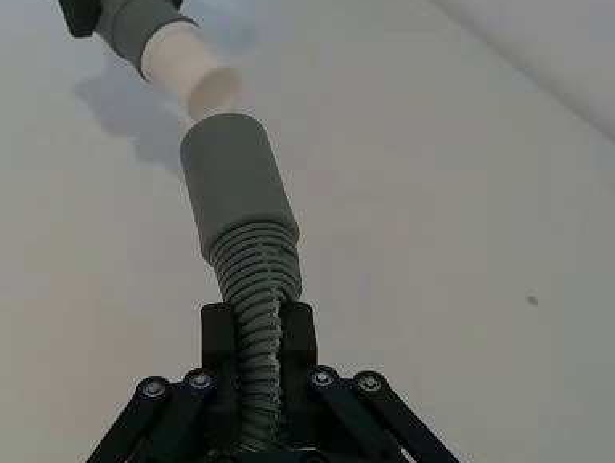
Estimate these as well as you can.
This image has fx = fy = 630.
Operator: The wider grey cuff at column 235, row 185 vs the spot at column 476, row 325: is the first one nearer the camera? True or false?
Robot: true
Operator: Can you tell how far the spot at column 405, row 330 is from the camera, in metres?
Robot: 0.311 metres
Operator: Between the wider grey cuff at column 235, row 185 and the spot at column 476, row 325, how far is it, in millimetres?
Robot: 183 millimetres
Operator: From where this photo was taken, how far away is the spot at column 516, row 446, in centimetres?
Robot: 27.4 centimetres
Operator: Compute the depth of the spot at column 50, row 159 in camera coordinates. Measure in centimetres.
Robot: 33.6 centimetres
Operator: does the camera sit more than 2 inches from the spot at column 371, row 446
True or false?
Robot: true
